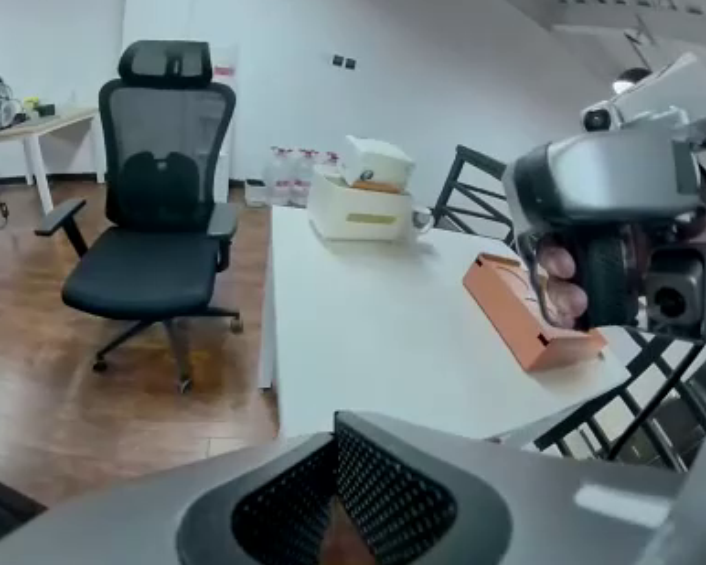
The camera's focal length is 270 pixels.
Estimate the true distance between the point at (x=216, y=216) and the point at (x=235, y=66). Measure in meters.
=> 1.787 meters
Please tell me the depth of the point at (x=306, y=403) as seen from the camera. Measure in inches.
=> 11.6 inches
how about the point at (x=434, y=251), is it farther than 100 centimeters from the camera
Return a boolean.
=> false
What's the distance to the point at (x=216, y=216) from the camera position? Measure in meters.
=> 0.797 meters
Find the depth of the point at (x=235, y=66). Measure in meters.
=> 1.696 meters
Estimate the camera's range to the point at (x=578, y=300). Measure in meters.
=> 0.115 meters
